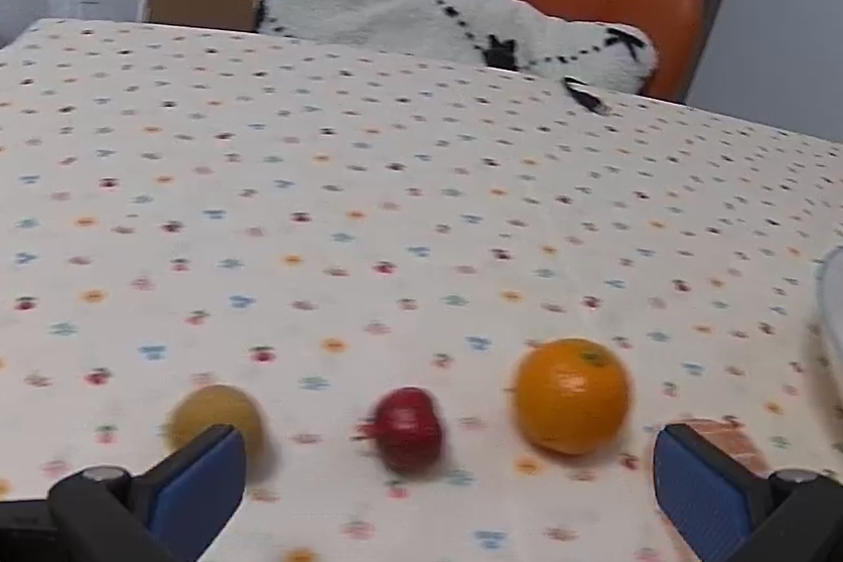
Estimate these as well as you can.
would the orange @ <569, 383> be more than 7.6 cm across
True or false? false
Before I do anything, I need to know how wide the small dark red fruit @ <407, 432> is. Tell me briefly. Measured across, the small dark red fruit @ <407, 432> comes to 2.0 cm.
